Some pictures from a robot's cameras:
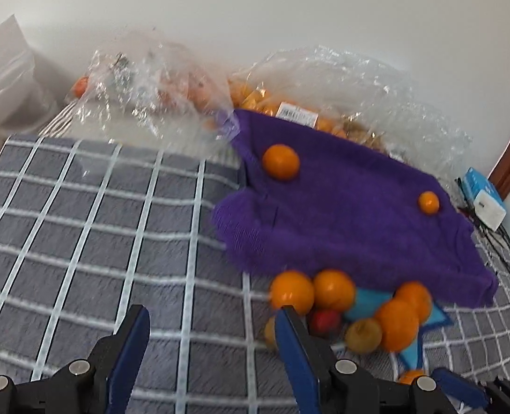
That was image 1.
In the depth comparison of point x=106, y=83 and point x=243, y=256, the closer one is point x=243, y=256.
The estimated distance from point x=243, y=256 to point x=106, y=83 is 24.1 centimeters.
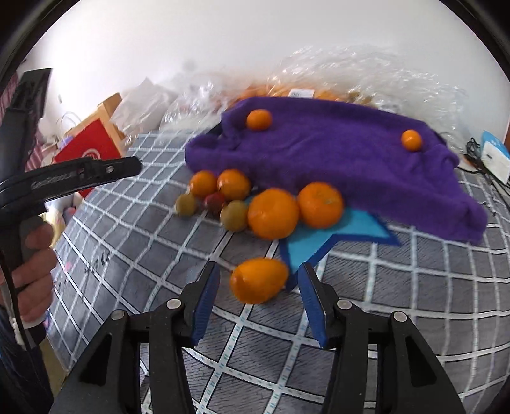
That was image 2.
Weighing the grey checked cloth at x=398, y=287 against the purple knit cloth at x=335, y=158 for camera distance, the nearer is the grey checked cloth.
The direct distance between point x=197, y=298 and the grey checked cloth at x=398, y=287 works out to 14.5 centimeters.
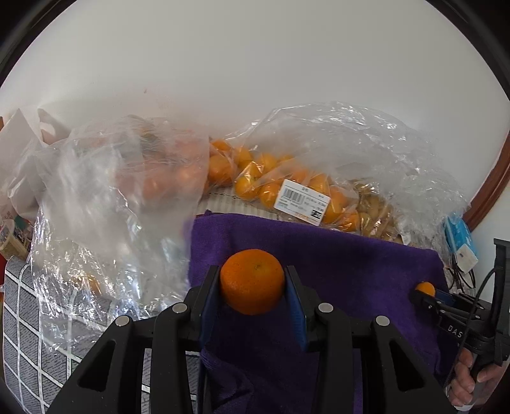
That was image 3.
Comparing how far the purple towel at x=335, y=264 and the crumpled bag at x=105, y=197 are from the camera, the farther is the purple towel.
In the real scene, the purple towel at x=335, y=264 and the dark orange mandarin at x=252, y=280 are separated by 12.4 centimeters, point to point.
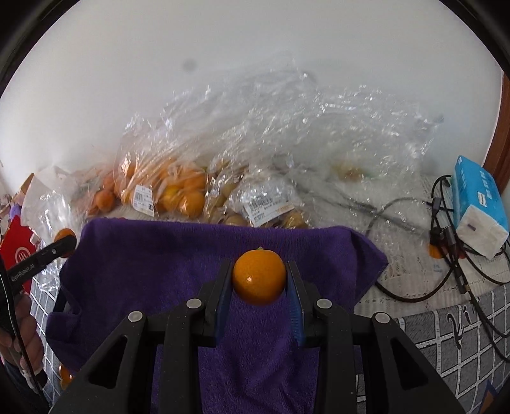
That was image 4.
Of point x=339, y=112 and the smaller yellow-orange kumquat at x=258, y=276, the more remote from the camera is point x=339, y=112.
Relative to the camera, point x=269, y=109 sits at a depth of 20.0 centimeters.
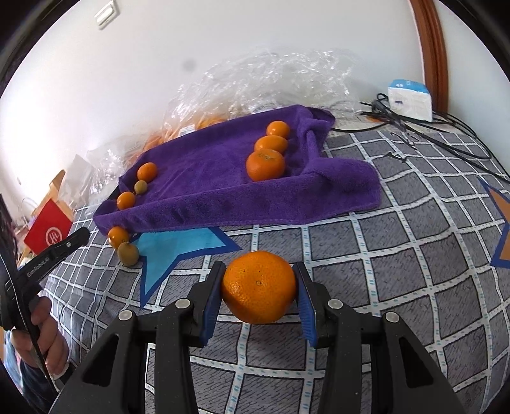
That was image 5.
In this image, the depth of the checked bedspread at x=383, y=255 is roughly 11.8 centimeters.
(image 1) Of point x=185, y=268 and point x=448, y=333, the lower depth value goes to point x=185, y=268.
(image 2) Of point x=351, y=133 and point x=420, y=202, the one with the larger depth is point x=351, y=133.
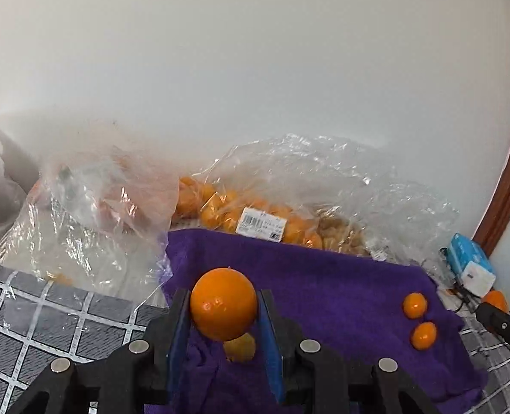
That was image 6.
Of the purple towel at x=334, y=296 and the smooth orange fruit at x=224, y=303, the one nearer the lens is the smooth orange fruit.
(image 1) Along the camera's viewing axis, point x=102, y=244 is 18.5 centimeters out.
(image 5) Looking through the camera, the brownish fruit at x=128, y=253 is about 18.1 centimeters away.
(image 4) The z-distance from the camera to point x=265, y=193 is 19.0 centimeters.
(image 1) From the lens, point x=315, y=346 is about 8.2 centimeters away.
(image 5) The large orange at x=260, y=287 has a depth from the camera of 8.9 centimeters.
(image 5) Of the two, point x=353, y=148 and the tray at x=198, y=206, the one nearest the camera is the tray at x=198, y=206.
